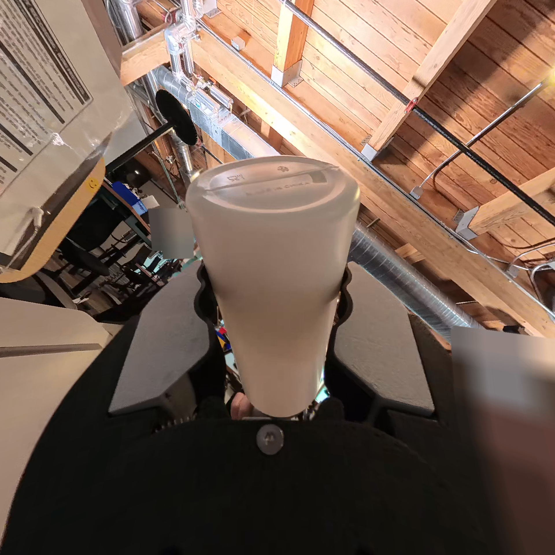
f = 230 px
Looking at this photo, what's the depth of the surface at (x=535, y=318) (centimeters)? Looks like 234.0 cm.
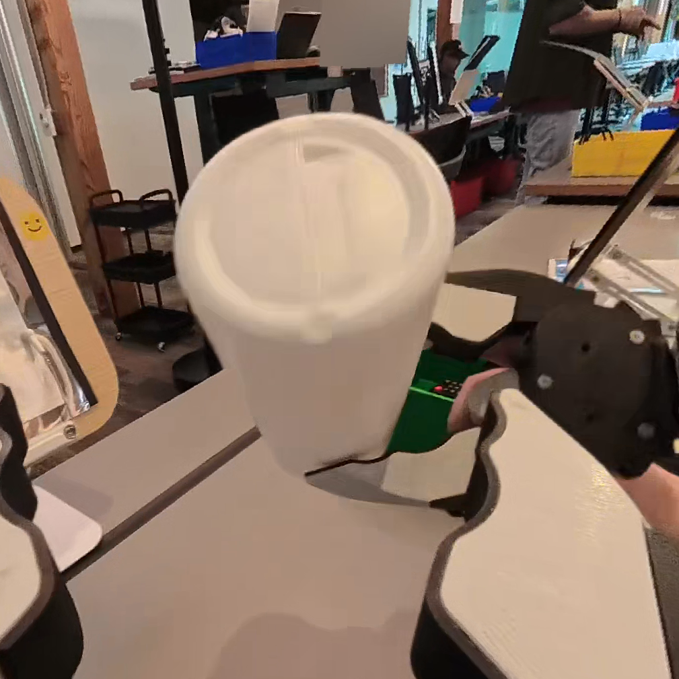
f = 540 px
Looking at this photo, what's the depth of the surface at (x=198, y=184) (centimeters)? Looks like 14.8 cm.
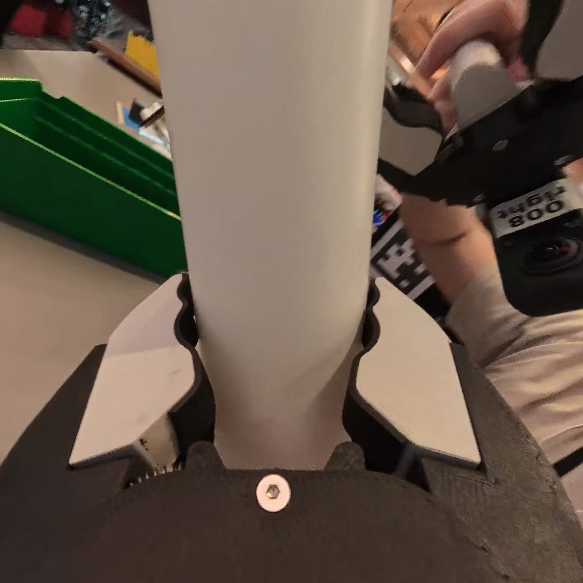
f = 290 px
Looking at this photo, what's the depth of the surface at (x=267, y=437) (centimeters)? Looks like 10.6 cm.
